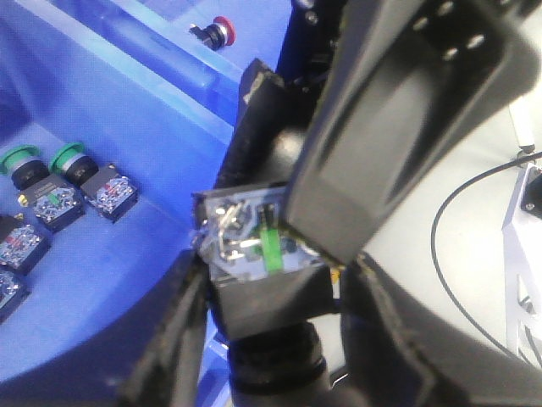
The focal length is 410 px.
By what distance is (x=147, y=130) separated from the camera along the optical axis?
12.72 inches

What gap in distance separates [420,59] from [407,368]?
74 millimetres

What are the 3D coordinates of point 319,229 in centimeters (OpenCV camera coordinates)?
(1.1, 1.0, 9.2)

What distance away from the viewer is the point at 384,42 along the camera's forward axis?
9.4 centimetres

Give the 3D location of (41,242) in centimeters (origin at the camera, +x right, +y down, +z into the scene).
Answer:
(-19.3, 4.8, 35.0)

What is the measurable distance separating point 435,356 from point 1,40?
0.401m

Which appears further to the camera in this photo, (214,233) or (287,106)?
(287,106)

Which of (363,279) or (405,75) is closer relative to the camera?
(363,279)

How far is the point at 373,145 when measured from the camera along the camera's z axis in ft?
0.320

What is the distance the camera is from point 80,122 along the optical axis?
0.372 metres

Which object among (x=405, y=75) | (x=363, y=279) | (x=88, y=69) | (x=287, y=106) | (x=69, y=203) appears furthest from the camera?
(x=69, y=203)

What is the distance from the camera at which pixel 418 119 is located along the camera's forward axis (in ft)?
0.337

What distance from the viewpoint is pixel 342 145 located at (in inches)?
3.71

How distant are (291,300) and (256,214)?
0.020 metres

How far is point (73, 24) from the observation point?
0.979 feet

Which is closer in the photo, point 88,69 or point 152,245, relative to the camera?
point 88,69

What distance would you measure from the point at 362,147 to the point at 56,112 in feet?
1.196

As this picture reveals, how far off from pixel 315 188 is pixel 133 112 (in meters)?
0.259

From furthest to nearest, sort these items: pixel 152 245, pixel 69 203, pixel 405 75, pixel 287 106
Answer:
1. pixel 152 245
2. pixel 69 203
3. pixel 287 106
4. pixel 405 75

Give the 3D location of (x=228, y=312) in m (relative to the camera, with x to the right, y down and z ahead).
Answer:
(-0.009, 0.026, 0.085)

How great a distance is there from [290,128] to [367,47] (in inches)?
2.96

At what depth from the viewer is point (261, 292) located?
8.7 centimetres

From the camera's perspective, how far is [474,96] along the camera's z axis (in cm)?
10.0
